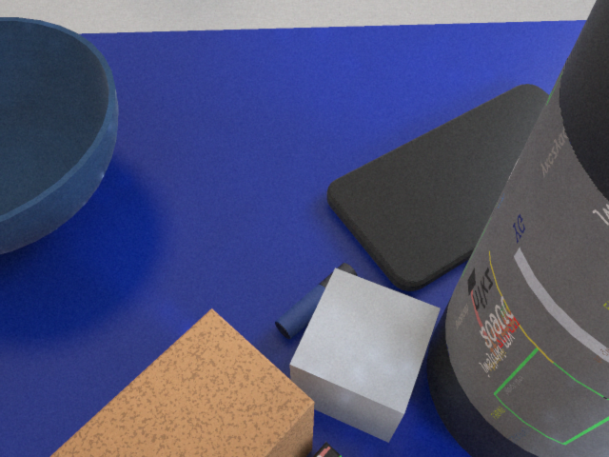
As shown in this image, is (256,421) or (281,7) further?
(281,7)

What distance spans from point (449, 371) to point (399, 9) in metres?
1.311

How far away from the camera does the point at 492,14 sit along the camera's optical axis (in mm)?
1354

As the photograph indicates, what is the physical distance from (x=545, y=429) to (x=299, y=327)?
111mm

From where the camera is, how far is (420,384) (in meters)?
0.242

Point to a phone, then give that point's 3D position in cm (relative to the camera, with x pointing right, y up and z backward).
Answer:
(437, 188), at (6.9, 2.0, -29.0)

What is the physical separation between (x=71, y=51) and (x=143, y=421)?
0.208m

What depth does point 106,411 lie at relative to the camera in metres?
0.168

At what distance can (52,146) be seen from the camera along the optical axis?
12.24 inches

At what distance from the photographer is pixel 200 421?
6.55 inches

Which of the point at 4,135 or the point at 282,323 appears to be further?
the point at 4,135

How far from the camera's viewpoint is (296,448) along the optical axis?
0.196 metres

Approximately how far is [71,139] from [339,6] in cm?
119.3

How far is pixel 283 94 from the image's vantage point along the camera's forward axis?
1.114ft

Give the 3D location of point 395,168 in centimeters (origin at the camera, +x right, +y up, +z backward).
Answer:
(4.8, 3.2, -29.7)

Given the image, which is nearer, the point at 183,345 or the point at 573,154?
the point at 573,154

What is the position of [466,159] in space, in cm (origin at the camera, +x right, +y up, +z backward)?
(8.7, 3.7, -30.1)

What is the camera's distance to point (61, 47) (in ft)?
0.961
